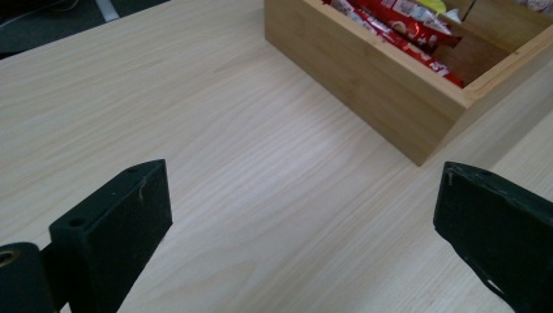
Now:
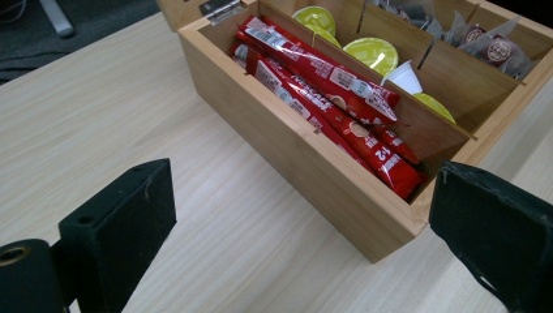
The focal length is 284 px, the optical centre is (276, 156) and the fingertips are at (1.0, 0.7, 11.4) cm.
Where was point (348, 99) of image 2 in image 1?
[408, 23]
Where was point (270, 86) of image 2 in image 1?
[343, 12]
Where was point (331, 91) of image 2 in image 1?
[394, 18]
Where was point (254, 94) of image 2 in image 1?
[331, 16]
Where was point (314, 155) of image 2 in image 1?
[381, 59]
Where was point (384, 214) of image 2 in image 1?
[439, 96]
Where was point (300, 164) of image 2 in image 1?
[363, 76]
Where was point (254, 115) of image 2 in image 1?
[326, 39]
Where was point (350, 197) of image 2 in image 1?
[408, 92]
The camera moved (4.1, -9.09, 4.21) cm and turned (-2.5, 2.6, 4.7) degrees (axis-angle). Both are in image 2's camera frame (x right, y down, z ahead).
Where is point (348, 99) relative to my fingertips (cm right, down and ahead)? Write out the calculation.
In image 1: (408, 23)
Lens distortion: small
With the camera's turn undone = (408, 23) rotated by (2.5, -2.6, -4.7) degrees = (384, 0)
Parallax in y = 0 - 99 = -99 px
Pixels from centre = 0 - 156 = -156 px
Depth = (focal length × move down - pixels from centre × move ahead) / parallax = (284 × (-9.09) - (-156) × 4.21) / (-99) = (-2581.56 - (-656.76)) / (-99) = -1924.8 / (-99) = 19.4 cm
Right of the camera = (x - centre x) × depth / focal length = (348 - 276) × 19.4 / 284 = 4.9 cm
Down from the camera = (y - centre y) × depth / focal length = (99 - 156) × 19.4 / 284 = -3.9 cm
Offset = (right, down, depth) - fingertips = (4.9, -3.9, 19.4) - (1.0, 0.7, 11.4) = (3.9, -4.6, 8.0) cm
Would closing now pinch that exact spot? no
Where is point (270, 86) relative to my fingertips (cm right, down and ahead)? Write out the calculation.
In image 1: (343, 12)
Lens distortion: small
With the camera's turn undone = (343, 12) rotated by (2.5, -2.6, -4.7) degrees = (318, -7)
Parallax in y = -7 - 86 = -93 px
Pixels from centre = -7 - 156 = -163 px
Depth = (focal length × move down - pixels from centre × move ahead) / parallax = (284 × (-9.09) - (-163) × 4.21) / (-93) = (-2581.56 - (-686.23)) / (-93) = -1895.33 / (-93) = 20.4 cm
Right of the camera = (x - centre x) × depth / focal length = (270 - 276) × 20.4 / 284 = -0.4 cm
Down from the camera = (y - centre y) × depth / focal length = (86 - 156) × 20.4 / 284 = -5.0 cm
Offset = (right, down, depth) - fingertips = (-0.4, -5.0, 20.4) - (1.0, 0.7, 11.4) = (-1.4, -5.7, 9.0) cm
Would closing now pinch that exact spot? no
